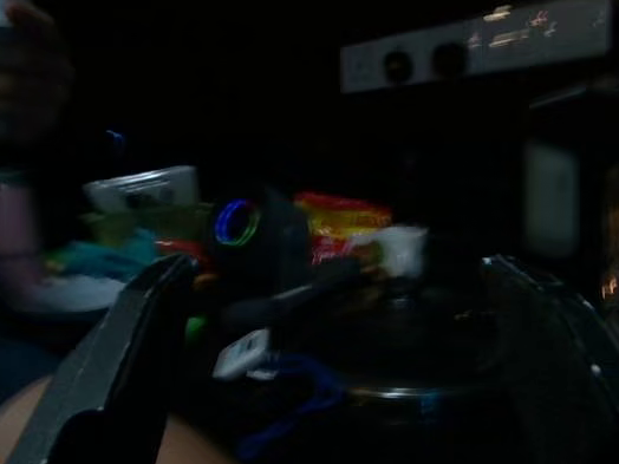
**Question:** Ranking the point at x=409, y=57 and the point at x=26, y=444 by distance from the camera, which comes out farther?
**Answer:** My answer is the point at x=409, y=57.

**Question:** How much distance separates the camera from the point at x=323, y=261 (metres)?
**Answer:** The depth is 0.637 metres.

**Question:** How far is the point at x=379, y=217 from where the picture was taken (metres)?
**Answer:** 0.682 metres.

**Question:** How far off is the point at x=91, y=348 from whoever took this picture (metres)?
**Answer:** The camera is 0.069 metres from the point at x=91, y=348.

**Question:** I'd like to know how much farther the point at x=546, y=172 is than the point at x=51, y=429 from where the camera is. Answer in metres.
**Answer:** Around 0.455 metres, I think.

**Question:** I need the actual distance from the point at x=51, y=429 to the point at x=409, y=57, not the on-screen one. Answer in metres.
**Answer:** Roughly 0.762 metres.

